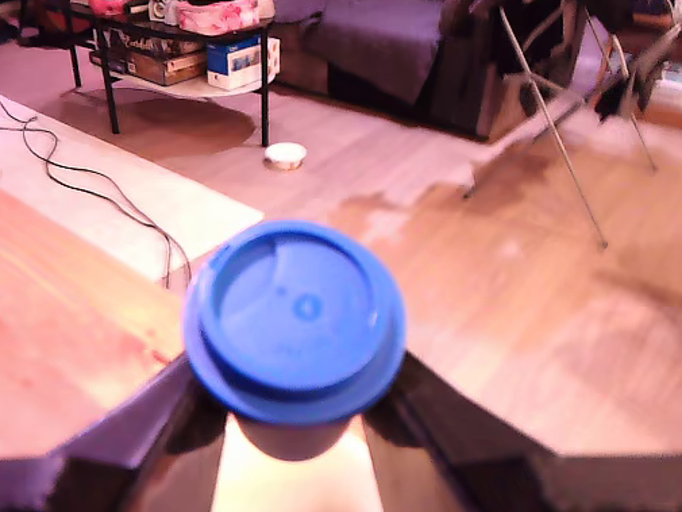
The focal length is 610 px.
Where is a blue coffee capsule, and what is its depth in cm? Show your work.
Position in the image: (295, 318)
Opposite edges: (182, 323), (404, 323)
Apparent size = 404 - 182 = 222 px
Real size ≈ 3.6 cm
Depth = focal length · real size / apparent size = 610 · 3.6 / 222 = 9.9 cm
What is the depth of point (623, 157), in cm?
218.6
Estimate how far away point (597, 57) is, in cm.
279.1
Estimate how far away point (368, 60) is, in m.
2.427
